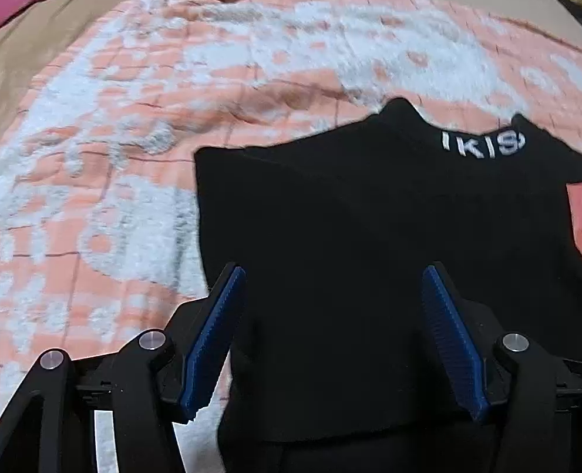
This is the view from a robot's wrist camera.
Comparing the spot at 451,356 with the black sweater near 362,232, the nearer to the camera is the spot at 451,356.
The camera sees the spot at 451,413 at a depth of 14.2cm.
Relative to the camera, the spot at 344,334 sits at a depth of 15.8cm.
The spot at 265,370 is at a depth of 15.0cm.
